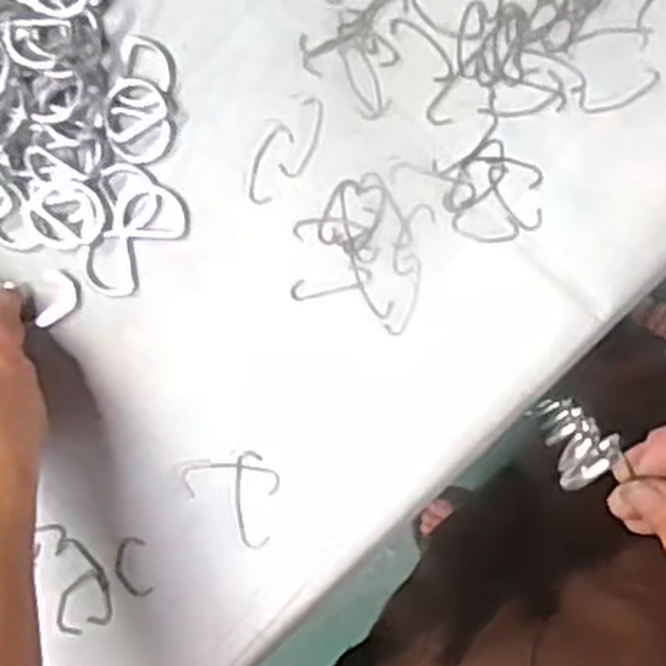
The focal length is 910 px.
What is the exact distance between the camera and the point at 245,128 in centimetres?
47.4

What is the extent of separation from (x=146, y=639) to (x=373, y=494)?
0.140m

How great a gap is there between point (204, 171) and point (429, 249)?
0.119 meters

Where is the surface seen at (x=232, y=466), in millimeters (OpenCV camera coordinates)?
(-50, 69, 475)

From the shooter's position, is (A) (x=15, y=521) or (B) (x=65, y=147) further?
(B) (x=65, y=147)

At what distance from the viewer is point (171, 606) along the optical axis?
480 millimetres

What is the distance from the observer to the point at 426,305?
0.458 metres

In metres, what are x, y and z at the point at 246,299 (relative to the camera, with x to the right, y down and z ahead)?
(-0.041, -0.016, 0.473)

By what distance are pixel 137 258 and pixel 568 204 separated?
21.8 cm

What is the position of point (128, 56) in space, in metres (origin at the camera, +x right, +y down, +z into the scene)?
(-0.097, -0.135, 0.484)

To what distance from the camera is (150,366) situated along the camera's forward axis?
480mm

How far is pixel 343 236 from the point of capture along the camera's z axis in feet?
1.531

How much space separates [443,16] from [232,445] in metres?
0.237

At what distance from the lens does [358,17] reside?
46.4 cm

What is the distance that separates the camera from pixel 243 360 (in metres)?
0.473

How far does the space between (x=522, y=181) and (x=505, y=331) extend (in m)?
0.074

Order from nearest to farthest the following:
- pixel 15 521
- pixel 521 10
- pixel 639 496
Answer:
pixel 639 496
pixel 15 521
pixel 521 10

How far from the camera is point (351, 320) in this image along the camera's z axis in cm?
46.5

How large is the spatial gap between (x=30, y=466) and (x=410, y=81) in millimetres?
253

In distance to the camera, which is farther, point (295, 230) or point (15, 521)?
point (295, 230)

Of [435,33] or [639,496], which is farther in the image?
[435,33]

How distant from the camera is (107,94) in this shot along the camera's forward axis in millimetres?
480

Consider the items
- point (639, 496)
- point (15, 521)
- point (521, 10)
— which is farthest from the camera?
point (521, 10)
